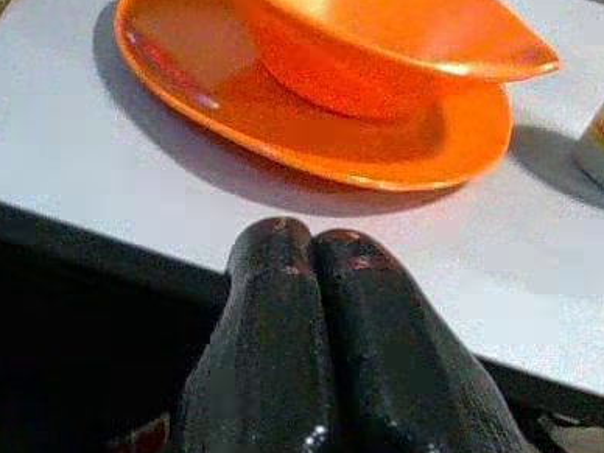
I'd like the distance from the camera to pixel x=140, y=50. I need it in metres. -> 0.309 metres.
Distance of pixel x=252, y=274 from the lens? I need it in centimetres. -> 7.6 centimetres.
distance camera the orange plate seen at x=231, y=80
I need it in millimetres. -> 321 millimetres.
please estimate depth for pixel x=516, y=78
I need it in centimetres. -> 27.9 centimetres.
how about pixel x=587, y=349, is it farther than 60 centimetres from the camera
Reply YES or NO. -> NO.
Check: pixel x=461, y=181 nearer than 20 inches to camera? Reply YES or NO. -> YES.
